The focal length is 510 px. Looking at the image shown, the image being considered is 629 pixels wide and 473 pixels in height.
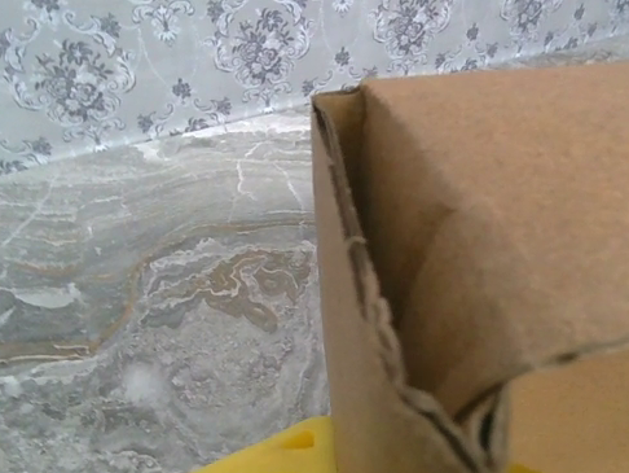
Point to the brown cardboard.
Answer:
(558, 205)

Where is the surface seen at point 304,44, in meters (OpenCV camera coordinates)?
(-0.006, -0.131, 0.353)

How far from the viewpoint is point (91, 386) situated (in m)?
0.211

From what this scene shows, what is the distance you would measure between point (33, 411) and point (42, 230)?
0.104 metres

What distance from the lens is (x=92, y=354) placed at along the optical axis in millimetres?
221

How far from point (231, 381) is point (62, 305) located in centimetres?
9.0

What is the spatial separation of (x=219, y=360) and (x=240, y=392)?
0.058 ft

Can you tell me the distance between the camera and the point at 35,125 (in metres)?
0.319

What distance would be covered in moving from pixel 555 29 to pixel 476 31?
91mm

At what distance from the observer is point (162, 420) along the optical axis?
20.1 cm

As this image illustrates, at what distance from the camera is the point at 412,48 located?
391mm

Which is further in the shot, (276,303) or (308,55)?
(308,55)

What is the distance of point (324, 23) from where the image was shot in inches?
13.73

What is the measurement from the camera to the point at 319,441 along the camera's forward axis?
0.078m

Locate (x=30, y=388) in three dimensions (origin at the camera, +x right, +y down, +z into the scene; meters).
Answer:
(-0.114, 0.061, 0.211)

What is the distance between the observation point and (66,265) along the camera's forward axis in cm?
25.6

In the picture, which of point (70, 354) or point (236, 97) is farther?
point (236, 97)

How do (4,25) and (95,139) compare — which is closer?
(4,25)
